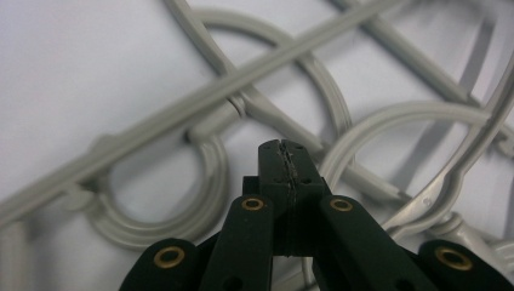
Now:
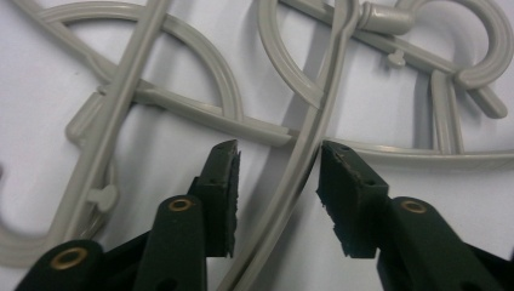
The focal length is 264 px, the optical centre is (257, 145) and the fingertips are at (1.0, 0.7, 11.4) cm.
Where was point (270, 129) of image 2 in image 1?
[373, 179]
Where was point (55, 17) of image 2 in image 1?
[199, 16]
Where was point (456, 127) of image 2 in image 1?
out of view
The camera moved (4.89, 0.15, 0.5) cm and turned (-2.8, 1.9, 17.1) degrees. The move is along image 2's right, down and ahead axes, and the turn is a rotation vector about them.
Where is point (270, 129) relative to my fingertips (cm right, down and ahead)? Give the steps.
In image 1: (373, 179)
Lens distortion: small
Corrected for the turn = (373, 179) rotated by (2.8, -1.9, -17.1) degrees = (365, 132)
Disparity in x = 365 − 270 = 95 px
Pixels from centre = 365 − 257 = 108 px
Depth = (focal length × move right − pixels from centre × move ahead) / disparity = (264 × 4.89 − 108 × 0.5) / 95 = (1290.96 − 54) / 95 = 1236.96 / 95 = 13.0 cm
Right of the camera = (x − centre x) × depth / focal length = (270 − 257) × 13.0 / 264 = 0.6 cm
Down from the camera = (y − centre y) × depth / focal length = (129 − 145) × 13.0 / 264 = -0.8 cm
From the fingertips = (right, down, depth) − fingertips = (0.6, -0.8, 13.0) − (1.0, 0.7, 11.4) = (-0.4, -1.5, 1.6) cm
Is that point where the fingertips would close? no
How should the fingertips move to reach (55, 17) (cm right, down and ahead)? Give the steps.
In image 1: (199, 16)
Lens distortion: small
Corrected for the turn = (199, 16) rotated by (2.8, -1.9, -17.1) degrees = (150, 24)
Disparity in x = 150 − 55 = 95 px
Pixels from centre = 150 − 257 = -107 px
Depth = (focal length × move right − pixels from centre × move ahead) / disparity = (264 × 4.89 − (-107) × 0.5) / 95 = (1290.96 − (-53.5)) / 95 = 1344.46 / 95 = 14.2 cm
Right of the camera = (x − centre x) × depth / focal length = (55 − 257) × 14.2 / 264 = -10.9 cm
Down from the camera = (y − centre y) × depth / focal length = (17 − 145) × 14.2 / 264 = -6.9 cm
From the fingertips = (right, down, depth) − fingertips = (-10.9, -6.9, 14.2) − (1.0, 0.7, 11.4) = (-11.9, -7.6, 2.8) cm
Is that point where the fingertips would close? no
